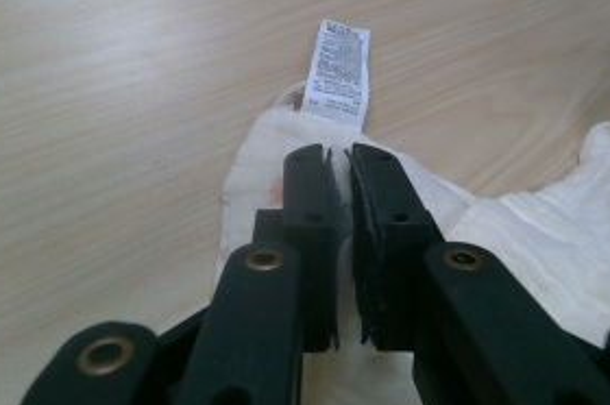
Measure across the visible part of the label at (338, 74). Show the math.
Physical size ≈ 3.1 cm
Edges: (309, 67), (368, 81)
Apparent size = sqrt((368 - 309)^2 + (81 - 67)^2) = 61 px
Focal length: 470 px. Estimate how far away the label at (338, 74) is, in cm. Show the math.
Distance from the camera = focal length * physical size / apparent size = 470 * 3.1 / 61 = 23.9 cm
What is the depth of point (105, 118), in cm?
20.3
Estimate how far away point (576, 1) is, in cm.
35.2
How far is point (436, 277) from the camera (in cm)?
6.5
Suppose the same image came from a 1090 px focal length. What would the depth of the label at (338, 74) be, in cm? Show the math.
Distance from the camera = focal length * physical size / apparent size = 1090 * 3.1 / 61 = 55.4 cm
